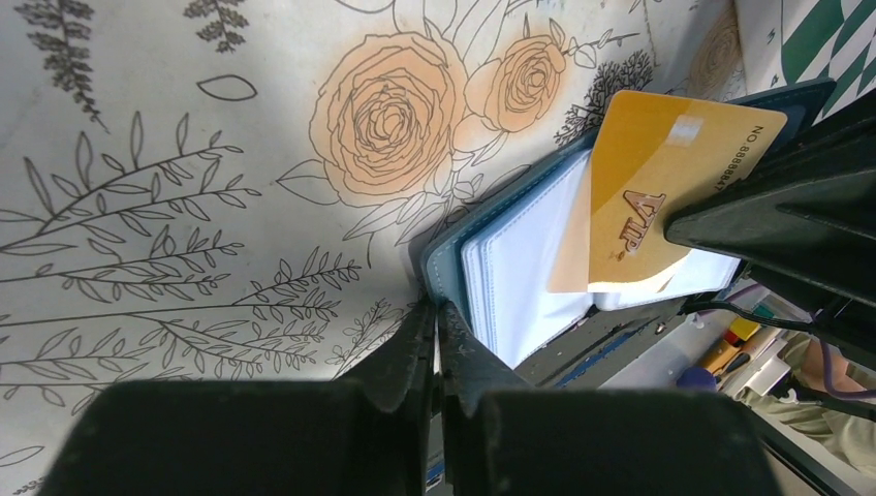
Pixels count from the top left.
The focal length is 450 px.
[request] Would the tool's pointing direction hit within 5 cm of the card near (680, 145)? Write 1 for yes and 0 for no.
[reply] 0
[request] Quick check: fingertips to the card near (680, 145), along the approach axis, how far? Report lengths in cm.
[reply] The card near (680, 145) lies ahead of the gripper tips, along the gripper axis, by 4 cm.
